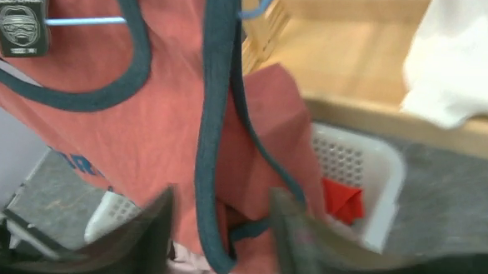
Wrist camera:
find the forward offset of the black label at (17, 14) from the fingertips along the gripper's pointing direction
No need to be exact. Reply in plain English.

120 millimeters along the approach axis.

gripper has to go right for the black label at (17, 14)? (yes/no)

No.

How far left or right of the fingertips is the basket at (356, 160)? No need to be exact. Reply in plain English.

Should be 152 millimeters to the right.

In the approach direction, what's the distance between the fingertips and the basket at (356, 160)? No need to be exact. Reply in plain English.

148 millimeters.

